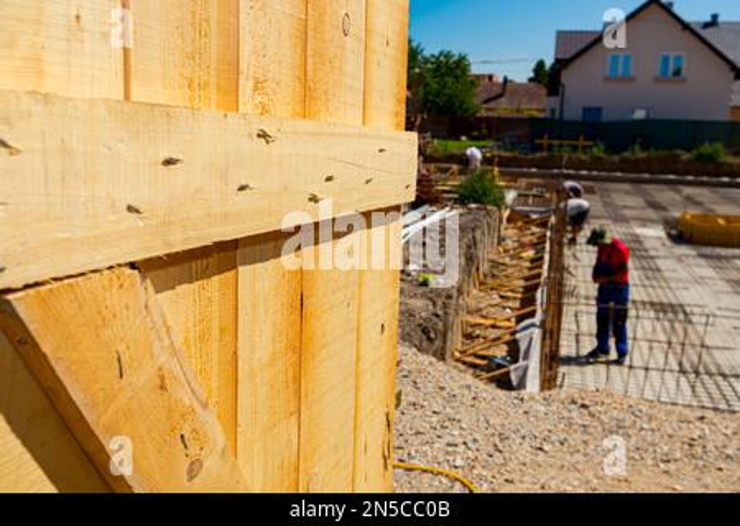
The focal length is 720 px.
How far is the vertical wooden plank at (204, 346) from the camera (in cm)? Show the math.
Edges: (140, 262), (235, 452)
Physical size ≈ 31.3 cm
Size in pixels = √((235 - 140)² + (452 - 262)²) = 212 px
Distance from the camera = focal length × physical size / size in pixels = 720 × 31.3 / 212 = 106.3 cm
